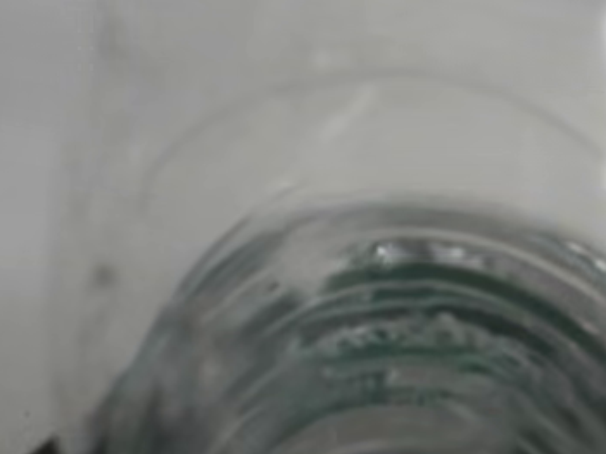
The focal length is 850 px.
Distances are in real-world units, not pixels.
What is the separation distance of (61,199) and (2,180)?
20mm

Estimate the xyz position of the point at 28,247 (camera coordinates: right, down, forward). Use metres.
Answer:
(-0.071, 0.005, 0.233)

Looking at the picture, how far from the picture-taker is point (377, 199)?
23.4cm

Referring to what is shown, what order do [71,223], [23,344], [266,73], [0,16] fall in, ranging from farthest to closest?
[0,16], [266,73], [71,223], [23,344]

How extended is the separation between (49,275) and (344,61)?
117 mm

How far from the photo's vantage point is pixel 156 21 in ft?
1.02

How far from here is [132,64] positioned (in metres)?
0.29

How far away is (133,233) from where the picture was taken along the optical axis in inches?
9.17

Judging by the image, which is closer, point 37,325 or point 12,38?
point 37,325

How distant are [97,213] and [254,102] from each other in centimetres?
6.1

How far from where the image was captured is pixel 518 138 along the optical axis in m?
0.25

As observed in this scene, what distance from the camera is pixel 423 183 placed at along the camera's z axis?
0.776 ft

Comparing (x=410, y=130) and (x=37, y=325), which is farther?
(x=410, y=130)

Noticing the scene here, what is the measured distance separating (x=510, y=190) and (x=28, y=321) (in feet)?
0.42

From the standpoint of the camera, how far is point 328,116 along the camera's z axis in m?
0.26

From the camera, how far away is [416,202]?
232 millimetres

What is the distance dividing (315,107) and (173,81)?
50mm

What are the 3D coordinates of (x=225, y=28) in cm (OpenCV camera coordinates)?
(-2.8, -7.1, 30.4)

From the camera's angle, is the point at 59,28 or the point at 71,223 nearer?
the point at 71,223

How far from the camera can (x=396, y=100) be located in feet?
0.87

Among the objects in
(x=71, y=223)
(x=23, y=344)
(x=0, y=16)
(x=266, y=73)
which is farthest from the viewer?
(x=0, y=16)

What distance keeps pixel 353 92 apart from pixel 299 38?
0.04 m

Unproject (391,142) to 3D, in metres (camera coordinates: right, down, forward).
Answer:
(0.026, -0.025, 0.250)
